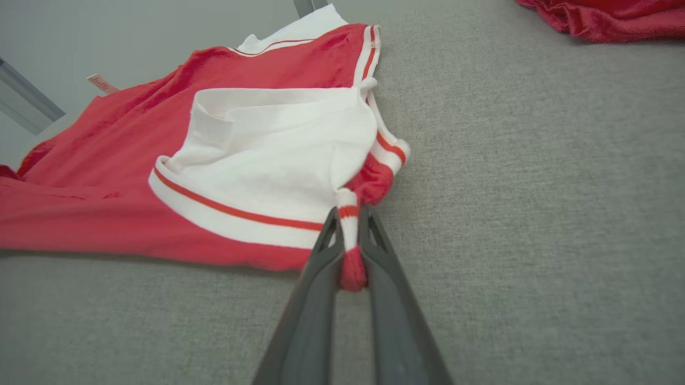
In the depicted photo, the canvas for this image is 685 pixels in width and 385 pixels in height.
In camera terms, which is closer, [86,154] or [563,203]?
[563,203]

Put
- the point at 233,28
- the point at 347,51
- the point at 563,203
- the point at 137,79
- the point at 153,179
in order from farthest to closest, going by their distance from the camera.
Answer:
the point at 137,79 → the point at 233,28 → the point at 347,51 → the point at 153,179 → the point at 563,203

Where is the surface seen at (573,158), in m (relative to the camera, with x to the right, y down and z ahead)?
(0.109, -0.016, 0.121)

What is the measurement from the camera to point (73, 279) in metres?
0.170

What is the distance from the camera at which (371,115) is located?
0.141 m

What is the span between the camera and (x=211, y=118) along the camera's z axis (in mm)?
156

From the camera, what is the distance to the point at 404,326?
0.058m

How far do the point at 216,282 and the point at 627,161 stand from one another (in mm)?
204

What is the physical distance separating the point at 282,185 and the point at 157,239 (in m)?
0.083

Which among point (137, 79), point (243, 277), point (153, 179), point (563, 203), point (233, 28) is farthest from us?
point (137, 79)

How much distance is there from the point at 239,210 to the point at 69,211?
13.9cm

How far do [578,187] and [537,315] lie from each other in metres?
0.060

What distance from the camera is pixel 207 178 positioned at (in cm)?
15.0

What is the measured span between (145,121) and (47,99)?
110.6 centimetres

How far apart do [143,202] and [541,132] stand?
0.745ft

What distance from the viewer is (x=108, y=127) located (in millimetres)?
262

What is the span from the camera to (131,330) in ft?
0.449

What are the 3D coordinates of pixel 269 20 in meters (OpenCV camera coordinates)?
(-0.174, -0.417, 0.631)

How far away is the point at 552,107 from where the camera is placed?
141 millimetres

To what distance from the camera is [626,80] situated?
13.8cm

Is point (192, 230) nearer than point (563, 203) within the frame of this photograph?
No

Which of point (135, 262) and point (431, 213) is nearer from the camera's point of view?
point (431, 213)

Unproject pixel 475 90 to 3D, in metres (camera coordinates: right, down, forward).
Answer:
(0.084, -0.064, 0.164)
